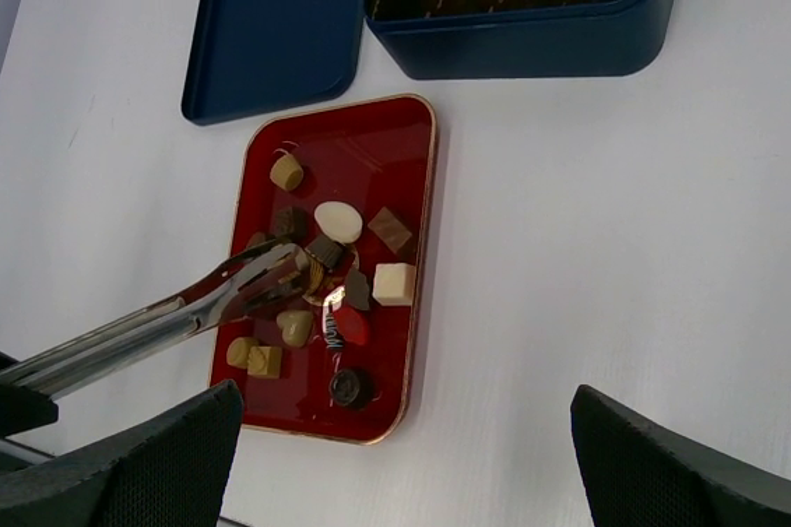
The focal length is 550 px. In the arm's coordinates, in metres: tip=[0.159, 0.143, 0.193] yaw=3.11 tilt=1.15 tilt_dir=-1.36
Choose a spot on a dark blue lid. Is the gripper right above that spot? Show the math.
Dark blue lid: pixel (264, 55)
Spot straight below the gripper: (559, 428)
Offset right in the picture ≈ -0.238 m
Offset up in the picture ≈ 0.325 m
Picture right, in the arm's axes = (cos(yaw), sin(yaw)) = (cos(3.11), sin(3.11)) = (-1.000, 0.032)
Picture up, in the arm's axes = (-sin(yaw), cos(yaw)) = (-0.032, -1.000)
Move = offset right · picture right + offset up · picture up = -0.238 · (-1.000, 0.032) + 0.325 · (-0.032, -1.000) = (0.228, -0.333) m
Goal = tip + move = (0.159, 0.143) + (0.228, -0.333) = (0.387, -0.190) m
Length of the move = √(0.228² + (-0.333)²) = 0.404 m
Lined up (within 0.02 m)? 0.404 ≥ 0.02, so no
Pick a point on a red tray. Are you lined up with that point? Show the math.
Red tray: pixel (366, 154)
Spot straight below the gripper: (559, 428)
Offset right in the picture ≈ -0.130 m
Offset up in the picture ≈ 0.202 m
Picture right, in the arm's axes = (cos(yaw), sin(yaw)) = (cos(3.11), sin(3.11)) = (-1.000, 0.032)
Picture up, in the arm's axes = (-sin(yaw), cos(yaw)) = (-0.032, -1.000)
Move = offset right · picture right + offset up · picture up = -0.130 · (-1.000, 0.032) + 0.202 · (-0.032, -1.000) = (0.124, -0.206) m
Goal = tip + move = (0.159, 0.143) + (0.124, -0.206) = (0.283, -0.063) m
Length of the move = √(0.124² + (-0.206)²) = 0.240 m
Lined up (within 0.02 m)? 0.240 ≥ 0.02, so no
